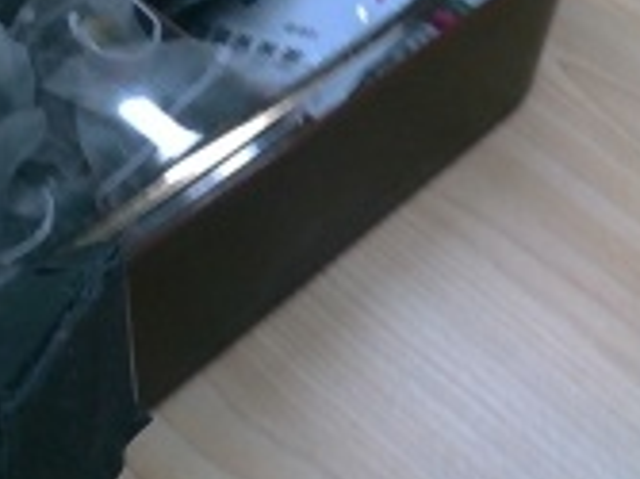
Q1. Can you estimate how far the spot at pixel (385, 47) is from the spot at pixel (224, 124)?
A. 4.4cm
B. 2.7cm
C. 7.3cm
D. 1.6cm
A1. A

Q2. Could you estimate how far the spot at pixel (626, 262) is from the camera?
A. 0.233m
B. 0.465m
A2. A

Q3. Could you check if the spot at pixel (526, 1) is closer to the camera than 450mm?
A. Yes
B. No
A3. A

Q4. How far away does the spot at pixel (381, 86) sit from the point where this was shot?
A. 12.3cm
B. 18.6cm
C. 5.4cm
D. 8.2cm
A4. B

